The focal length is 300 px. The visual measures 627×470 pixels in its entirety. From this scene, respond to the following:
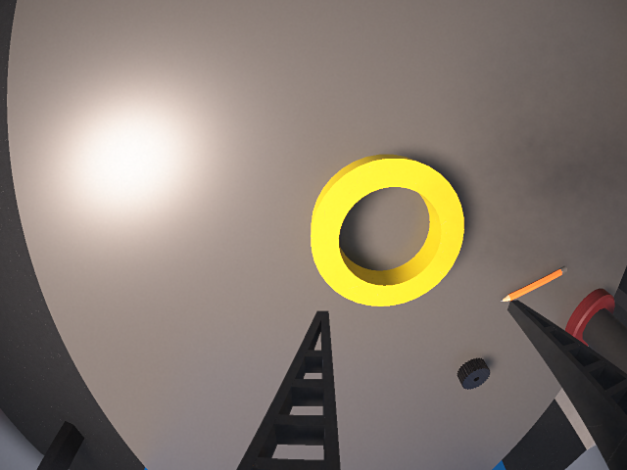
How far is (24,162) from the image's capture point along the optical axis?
199 millimetres

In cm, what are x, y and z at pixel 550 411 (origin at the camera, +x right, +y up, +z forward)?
(193.7, -144.8, 157.6)

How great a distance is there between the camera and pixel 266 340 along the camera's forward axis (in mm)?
269

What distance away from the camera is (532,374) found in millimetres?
308

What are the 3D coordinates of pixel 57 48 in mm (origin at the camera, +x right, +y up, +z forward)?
(-236, 172, 161)

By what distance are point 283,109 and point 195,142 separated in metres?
0.07

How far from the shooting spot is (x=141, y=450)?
0.39 metres

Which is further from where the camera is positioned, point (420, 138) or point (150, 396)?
point (150, 396)

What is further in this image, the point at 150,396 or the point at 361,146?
the point at 150,396

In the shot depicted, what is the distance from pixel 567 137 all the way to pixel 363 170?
208 mm

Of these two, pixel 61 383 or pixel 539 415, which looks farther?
pixel 61 383

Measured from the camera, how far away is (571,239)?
231 millimetres

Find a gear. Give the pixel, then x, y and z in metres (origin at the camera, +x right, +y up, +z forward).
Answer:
[473,373], at (0.177, -0.153, 0.271)

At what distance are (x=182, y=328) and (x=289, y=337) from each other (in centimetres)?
10.8

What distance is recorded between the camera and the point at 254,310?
0.26m

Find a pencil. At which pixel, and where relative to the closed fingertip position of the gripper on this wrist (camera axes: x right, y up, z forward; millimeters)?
(535,284), offset (180, -19, 131)

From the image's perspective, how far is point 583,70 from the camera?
16.7 centimetres

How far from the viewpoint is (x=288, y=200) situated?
0.22m

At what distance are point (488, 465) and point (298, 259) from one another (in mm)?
652
